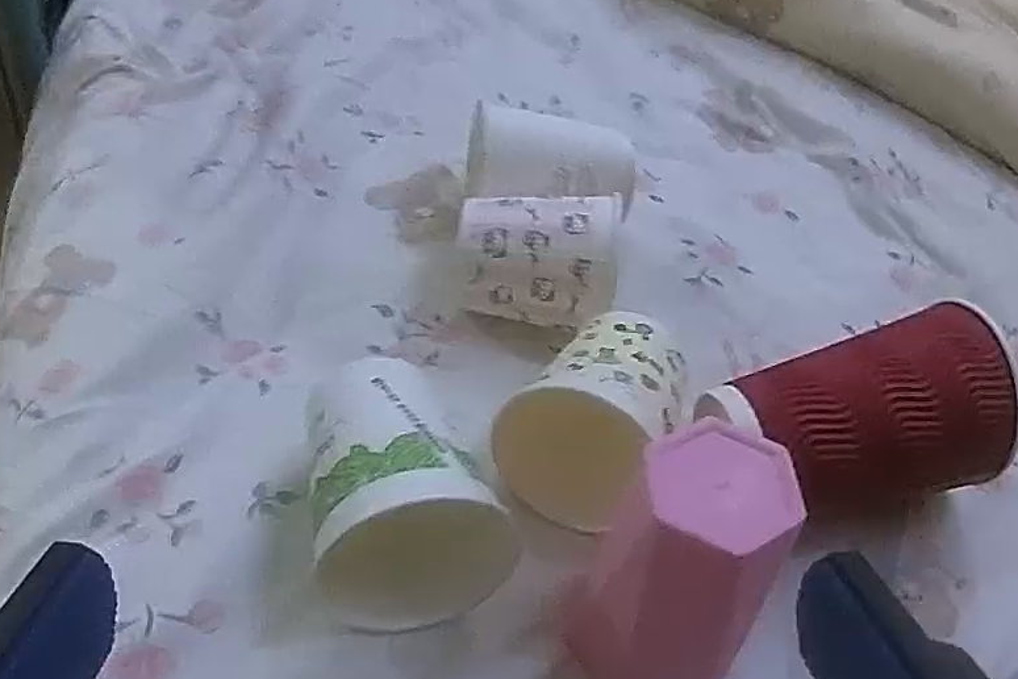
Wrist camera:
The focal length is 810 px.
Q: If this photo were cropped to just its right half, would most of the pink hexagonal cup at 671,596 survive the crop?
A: Yes.
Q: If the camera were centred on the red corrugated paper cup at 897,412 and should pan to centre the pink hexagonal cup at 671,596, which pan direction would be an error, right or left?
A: Right.
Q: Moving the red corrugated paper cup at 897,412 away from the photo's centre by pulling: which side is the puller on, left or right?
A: Right.
